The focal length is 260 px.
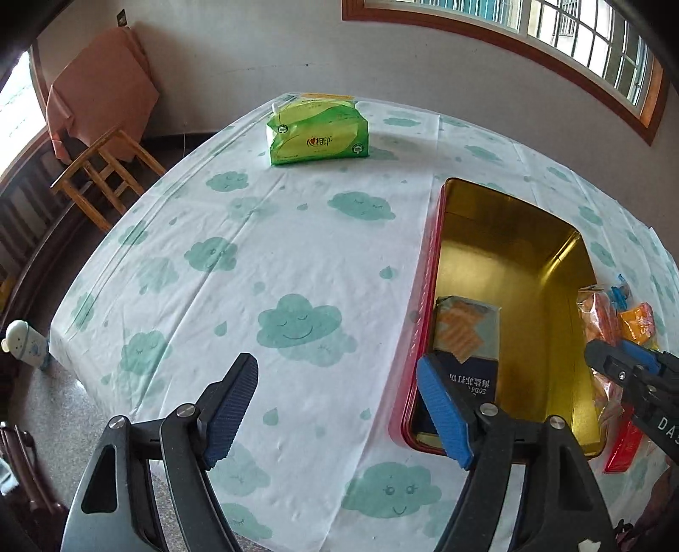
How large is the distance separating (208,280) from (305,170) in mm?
189

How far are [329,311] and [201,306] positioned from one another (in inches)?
4.55

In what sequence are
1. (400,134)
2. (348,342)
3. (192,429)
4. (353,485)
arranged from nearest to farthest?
1. (192,429)
2. (353,485)
3. (348,342)
4. (400,134)

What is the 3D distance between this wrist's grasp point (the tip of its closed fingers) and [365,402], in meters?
0.064

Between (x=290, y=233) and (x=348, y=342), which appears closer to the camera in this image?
(x=348, y=342)

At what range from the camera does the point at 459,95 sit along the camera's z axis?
2.640 ft

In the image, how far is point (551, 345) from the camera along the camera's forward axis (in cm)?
18.3

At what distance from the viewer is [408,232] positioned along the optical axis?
0.253 m

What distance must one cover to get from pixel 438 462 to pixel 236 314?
0.197 m

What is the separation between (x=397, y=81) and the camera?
2.853 ft

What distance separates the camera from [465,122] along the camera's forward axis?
435 mm

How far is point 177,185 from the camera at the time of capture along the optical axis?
318 millimetres

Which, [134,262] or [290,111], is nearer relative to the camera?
[134,262]

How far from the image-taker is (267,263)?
236 mm

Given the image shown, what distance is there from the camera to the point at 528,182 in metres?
0.318

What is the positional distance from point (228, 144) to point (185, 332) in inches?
13.58

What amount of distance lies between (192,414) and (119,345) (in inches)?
8.41

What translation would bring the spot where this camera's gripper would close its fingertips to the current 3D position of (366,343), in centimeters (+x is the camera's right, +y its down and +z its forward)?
(2.2, 0.7, 6.4)

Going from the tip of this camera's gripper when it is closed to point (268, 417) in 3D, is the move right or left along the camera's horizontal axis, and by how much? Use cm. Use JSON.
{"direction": "left", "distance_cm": 4.9}

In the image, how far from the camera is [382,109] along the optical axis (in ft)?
1.446

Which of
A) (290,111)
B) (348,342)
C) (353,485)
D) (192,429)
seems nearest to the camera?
(192,429)

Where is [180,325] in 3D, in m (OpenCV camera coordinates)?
(-0.142, 0.033, 0.204)

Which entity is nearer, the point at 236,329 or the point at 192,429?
the point at 192,429

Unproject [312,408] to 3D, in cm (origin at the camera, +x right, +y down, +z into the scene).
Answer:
(-1.8, 8.4, 17.0)

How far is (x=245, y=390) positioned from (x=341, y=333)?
0.113 m

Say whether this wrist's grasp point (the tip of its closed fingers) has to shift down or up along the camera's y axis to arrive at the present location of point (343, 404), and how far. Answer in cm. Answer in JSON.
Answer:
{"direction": "down", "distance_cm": 4.6}

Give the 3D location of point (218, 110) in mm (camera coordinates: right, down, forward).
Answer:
(-784, -1170, 1297)
